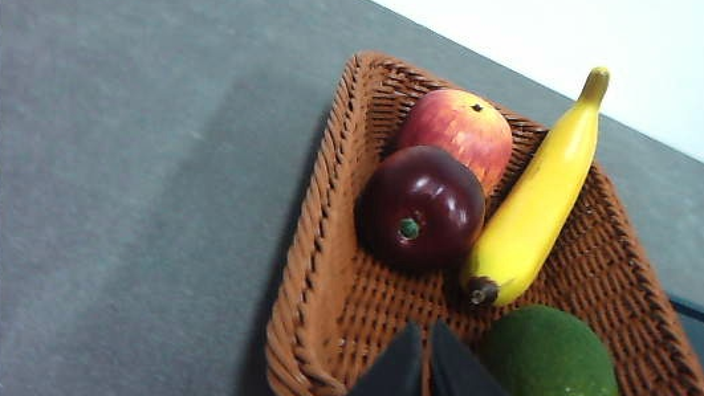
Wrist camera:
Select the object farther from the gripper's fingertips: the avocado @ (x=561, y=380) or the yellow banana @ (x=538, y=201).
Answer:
yellow banana
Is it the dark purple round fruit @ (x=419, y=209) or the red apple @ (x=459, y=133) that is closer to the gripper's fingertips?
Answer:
dark purple round fruit
